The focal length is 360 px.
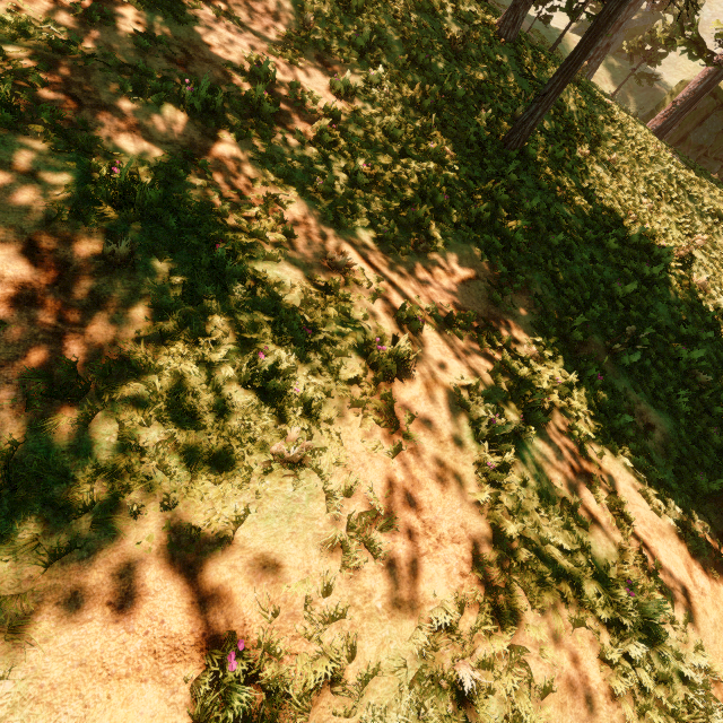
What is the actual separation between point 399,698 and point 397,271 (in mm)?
5689

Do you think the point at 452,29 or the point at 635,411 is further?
the point at 452,29

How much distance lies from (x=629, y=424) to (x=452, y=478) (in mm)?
4584

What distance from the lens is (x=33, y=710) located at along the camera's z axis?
85.6 inches

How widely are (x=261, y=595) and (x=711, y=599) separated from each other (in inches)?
256

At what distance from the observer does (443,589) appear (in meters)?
3.59

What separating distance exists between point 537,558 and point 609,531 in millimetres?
1585

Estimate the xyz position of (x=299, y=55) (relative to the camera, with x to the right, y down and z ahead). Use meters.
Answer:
(-1.55, -7.68, 9.09)

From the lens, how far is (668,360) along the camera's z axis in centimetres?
919

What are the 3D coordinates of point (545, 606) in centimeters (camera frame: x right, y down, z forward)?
(194, 259, 383)

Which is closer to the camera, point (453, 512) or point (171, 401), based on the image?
point (171, 401)

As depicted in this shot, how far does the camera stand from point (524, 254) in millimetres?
8672

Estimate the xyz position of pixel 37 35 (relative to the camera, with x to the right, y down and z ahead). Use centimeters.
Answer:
(-512, -516, 572)

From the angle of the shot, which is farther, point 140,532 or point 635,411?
point 635,411

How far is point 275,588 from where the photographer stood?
9.95ft

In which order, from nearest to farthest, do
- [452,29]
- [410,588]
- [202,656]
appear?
[202,656] → [410,588] → [452,29]

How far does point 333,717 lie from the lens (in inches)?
107

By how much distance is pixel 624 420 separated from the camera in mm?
6648

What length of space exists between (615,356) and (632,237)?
448 centimetres

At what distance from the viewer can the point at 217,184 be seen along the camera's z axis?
18.8 ft

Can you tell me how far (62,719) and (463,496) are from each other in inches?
146

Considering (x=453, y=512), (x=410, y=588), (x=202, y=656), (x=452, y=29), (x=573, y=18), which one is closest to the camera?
(x=202, y=656)

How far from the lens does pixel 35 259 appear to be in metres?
3.78
